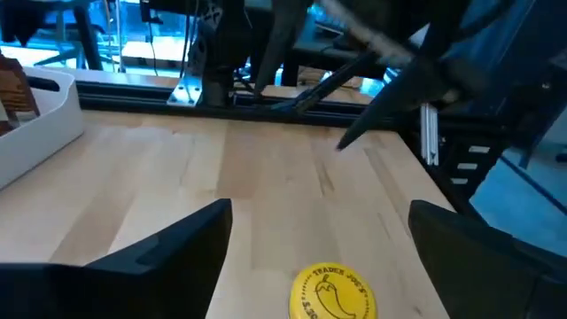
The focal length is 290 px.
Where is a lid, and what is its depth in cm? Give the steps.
Pixel: (331, 295)
Endpoints: (291, 291), (371, 291)
Span in pixels = 371 - 291 = 80 px
True span ≈ 4.6 cm
Depth = focal length × true span / span in pixels = 290 × 4.6 / 80 = 16.7 cm
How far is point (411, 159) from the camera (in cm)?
48.8
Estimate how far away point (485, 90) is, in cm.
18.0
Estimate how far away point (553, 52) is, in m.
0.499
